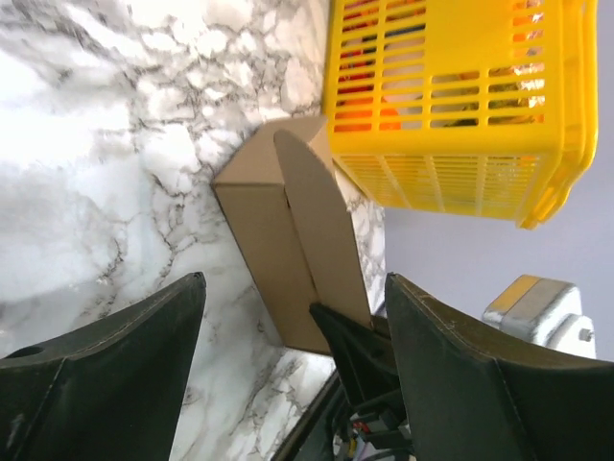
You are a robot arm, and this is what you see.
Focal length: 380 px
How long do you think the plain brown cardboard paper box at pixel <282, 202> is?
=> I'd put the plain brown cardboard paper box at pixel <282, 202> at 19.4 cm.
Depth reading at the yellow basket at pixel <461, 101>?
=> Looks like 33.7 cm.
